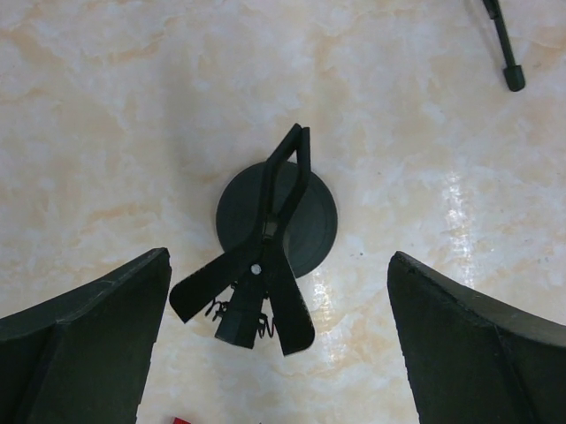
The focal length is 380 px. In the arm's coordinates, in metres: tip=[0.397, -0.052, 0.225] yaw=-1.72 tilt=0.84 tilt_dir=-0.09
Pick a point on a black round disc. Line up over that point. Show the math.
Black round disc: at (311, 229)
Where the gripper would land: (275, 261)
Gap right in the picture ≈ 0.020 m
Gap up in the picture ≈ -0.001 m
Picture right, in the arm's axes = (cos(yaw), sin(yaw)) = (cos(-1.72), sin(-1.72)) = (-0.149, -0.989)
Picture up, in the arm's axes = (-sin(yaw), cos(yaw)) = (0.989, -0.149)
Move = gap right × picture right + gap up × picture up = 0.020 × (-0.149, -0.989) + (-0.001) × (0.989, -0.149) = (-0.004, -0.020) m
New position = tip + move = (0.397, -0.052) + (-0.004, -0.020) = (0.393, -0.072) m
Length of the move = √((-0.004)² + (-0.020)²) = 0.02040 m
Already lined up (within 0.02 m)? 0.02040 ≥ 0.02, so no
